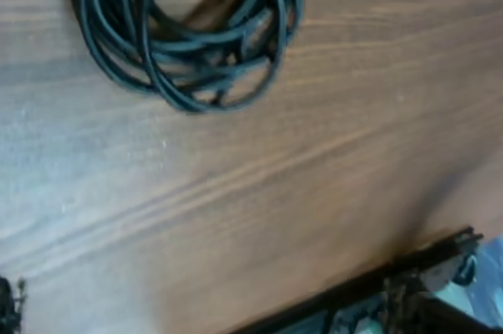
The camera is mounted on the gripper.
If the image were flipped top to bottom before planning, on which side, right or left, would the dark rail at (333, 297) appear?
right

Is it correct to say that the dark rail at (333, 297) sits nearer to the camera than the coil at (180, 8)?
no

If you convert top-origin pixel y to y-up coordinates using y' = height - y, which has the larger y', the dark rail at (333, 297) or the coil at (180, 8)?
the coil

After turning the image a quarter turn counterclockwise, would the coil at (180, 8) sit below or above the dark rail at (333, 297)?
below

